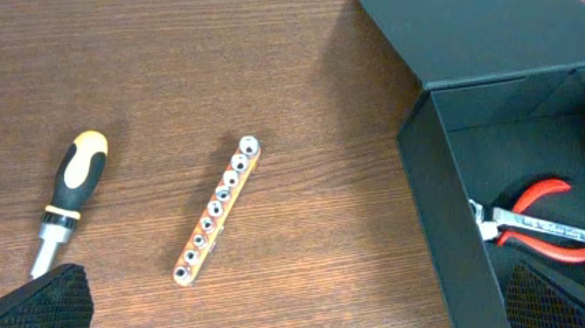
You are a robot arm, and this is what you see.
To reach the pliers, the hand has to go right.
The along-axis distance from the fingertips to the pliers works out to 207 millimetres.
